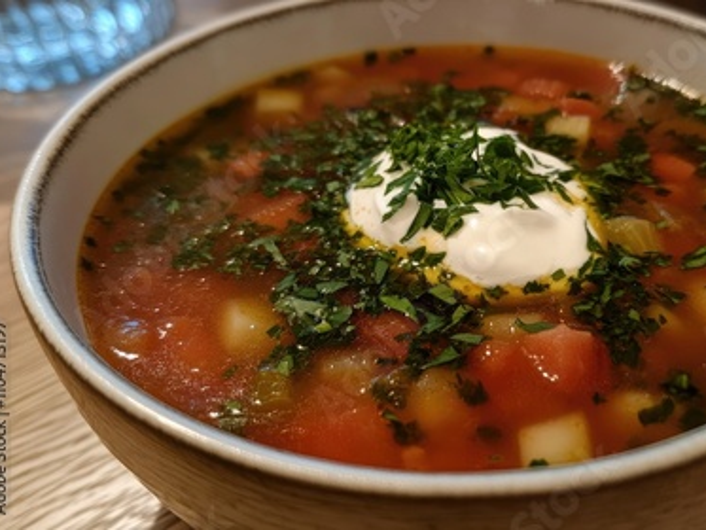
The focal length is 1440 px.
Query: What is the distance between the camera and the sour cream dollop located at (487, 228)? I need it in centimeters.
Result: Around 27.8 cm.
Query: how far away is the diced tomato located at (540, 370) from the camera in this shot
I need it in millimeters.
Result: It's roughly 258 mm from the lens.
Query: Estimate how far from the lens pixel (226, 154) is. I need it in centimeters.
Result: It's roughly 32.2 cm from the lens.
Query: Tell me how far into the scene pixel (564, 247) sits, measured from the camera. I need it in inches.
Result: Somewhere near 11.0 in.
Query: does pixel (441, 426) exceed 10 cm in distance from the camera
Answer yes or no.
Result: Yes
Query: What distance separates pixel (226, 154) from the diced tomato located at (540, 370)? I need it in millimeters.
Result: 102 mm
